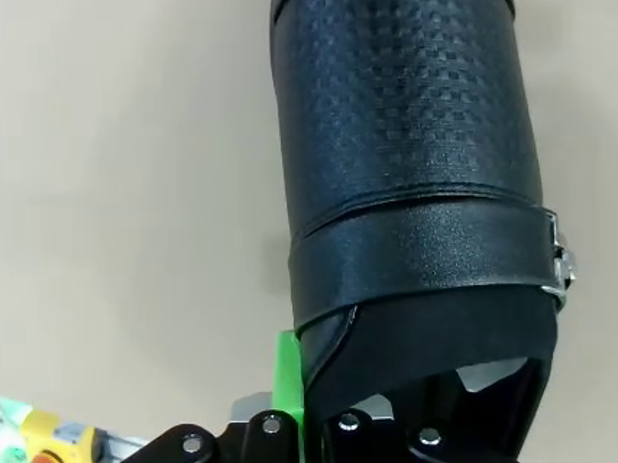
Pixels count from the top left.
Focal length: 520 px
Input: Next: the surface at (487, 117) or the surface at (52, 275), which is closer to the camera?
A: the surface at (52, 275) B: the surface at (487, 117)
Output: B
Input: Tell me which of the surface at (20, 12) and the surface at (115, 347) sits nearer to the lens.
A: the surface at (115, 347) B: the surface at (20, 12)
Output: B
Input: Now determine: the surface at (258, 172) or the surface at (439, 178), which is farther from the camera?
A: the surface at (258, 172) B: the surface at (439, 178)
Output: A
